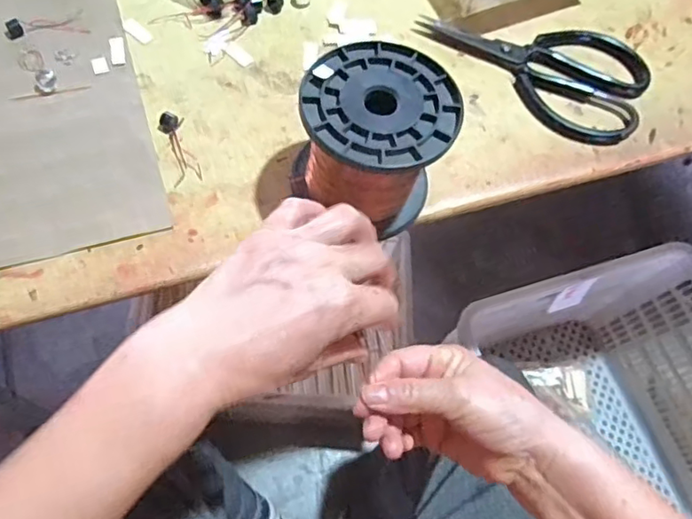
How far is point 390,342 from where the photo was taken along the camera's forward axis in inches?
38.36

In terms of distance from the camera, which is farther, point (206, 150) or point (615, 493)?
point (206, 150)

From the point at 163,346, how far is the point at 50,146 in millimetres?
229

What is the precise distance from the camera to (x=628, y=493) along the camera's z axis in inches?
13.53

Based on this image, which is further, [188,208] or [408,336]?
[408,336]

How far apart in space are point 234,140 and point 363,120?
12.9cm

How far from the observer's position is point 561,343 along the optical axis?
3.970 ft

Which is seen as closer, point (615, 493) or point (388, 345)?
point (615, 493)

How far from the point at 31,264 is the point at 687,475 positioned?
1188 mm

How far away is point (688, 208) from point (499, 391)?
4.027 ft

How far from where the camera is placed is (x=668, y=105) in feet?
1.639

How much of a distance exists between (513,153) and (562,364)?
846 mm

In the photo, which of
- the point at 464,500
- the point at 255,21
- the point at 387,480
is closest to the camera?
the point at 255,21

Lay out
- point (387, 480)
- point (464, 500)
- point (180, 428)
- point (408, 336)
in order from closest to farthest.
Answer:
point (180, 428) < point (464, 500) < point (387, 480) < point (408, 336)

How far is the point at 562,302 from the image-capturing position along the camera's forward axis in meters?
0.957

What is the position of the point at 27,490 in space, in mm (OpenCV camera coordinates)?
(-139, 100, 235)

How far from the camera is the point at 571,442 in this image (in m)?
0.353

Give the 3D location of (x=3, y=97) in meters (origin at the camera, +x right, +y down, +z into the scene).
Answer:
(-0.262, -0.124, 0.416)

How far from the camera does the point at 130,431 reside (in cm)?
24.7

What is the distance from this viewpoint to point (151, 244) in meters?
0.382

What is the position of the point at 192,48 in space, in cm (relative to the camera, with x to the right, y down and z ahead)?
(-12.8, -17.2, 46.4)

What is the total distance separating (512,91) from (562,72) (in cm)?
4.8

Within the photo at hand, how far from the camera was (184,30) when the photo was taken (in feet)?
1.548
